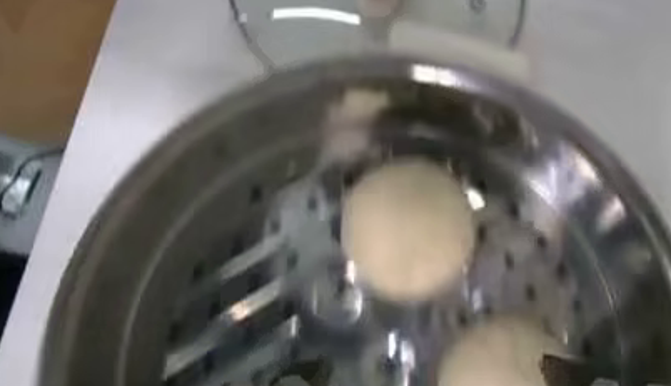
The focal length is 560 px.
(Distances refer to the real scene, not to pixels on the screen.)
The estimated distance from the point at (329, 9) to the point at (67, 241) is 31 centimetres.
Relative to the camera, the point at (329, 9) sits at a depth of 55 centimetres.
Along the camera's viewing axis, the point at (423, 62) is 28 centimetres out.
Depth comparison of the point at (82, 144) and the point at (478, 162): the farther is the point at (82, 144).
Seen from the camera, the point at (541, 187) lies at a depth of 31 centimetres.
The point at (67, 241) sits 49 centimetres from the camera.
In camera coordinates, the point at (69, 191) has a depth of 50 centimetres.
